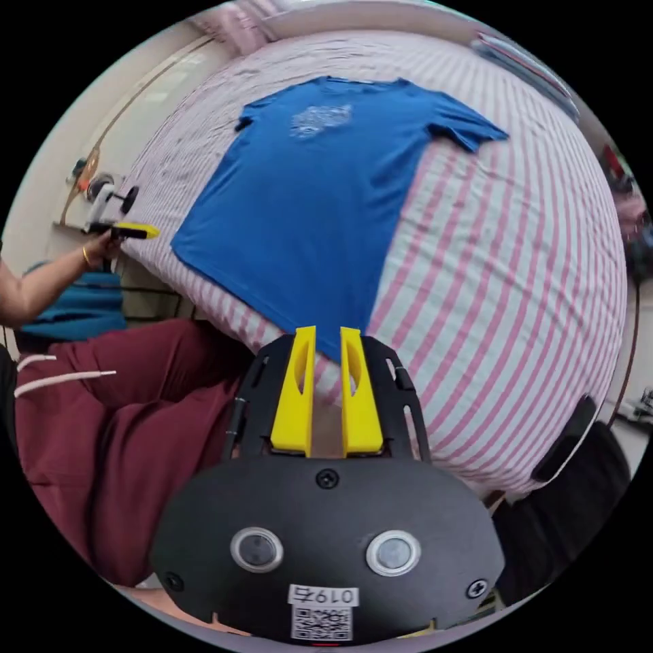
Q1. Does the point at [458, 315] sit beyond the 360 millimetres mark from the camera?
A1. Nope

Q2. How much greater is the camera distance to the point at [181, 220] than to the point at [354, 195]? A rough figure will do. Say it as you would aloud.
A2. One hundred forty-four millimetres

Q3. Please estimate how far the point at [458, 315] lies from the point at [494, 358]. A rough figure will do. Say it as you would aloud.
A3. Ninety millimetres

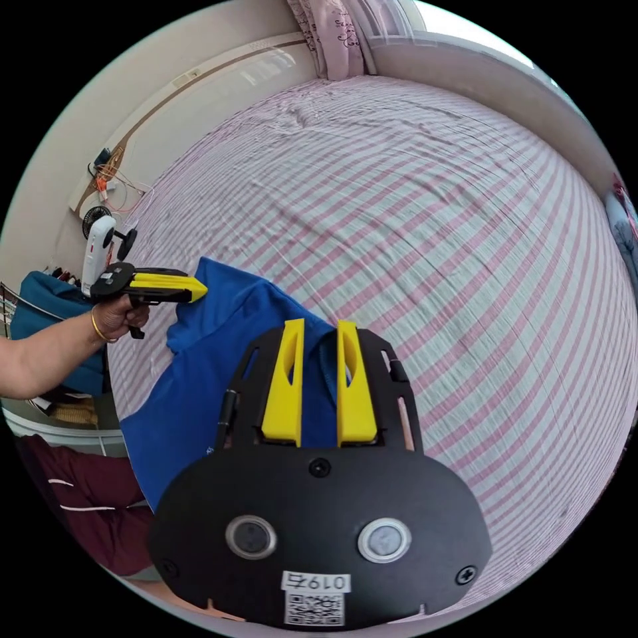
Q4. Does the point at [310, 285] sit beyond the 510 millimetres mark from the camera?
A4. Nope

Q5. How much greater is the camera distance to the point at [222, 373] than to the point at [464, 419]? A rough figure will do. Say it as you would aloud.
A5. Ninety-eight millimetres

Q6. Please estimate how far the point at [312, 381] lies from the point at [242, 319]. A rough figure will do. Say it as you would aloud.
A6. One hundred forty-three millimetres

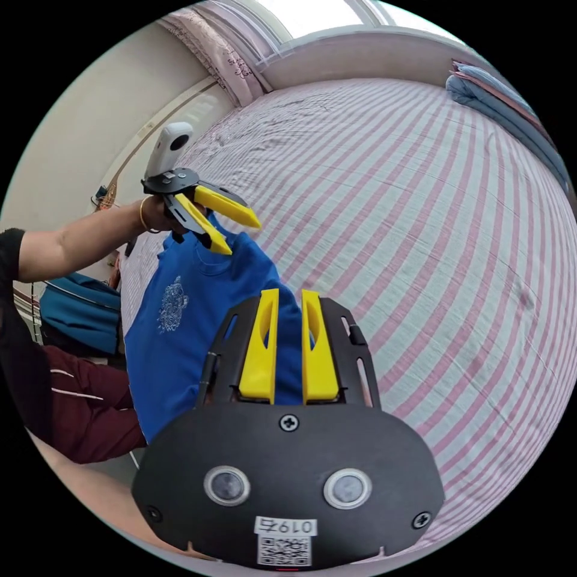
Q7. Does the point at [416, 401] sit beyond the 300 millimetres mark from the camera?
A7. Nope

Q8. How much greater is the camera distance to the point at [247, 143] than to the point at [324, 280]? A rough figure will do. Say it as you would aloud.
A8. One hundred twenty-one millimetres

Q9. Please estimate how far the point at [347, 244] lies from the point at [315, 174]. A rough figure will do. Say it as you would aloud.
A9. One hundred seventy-nine millimetres

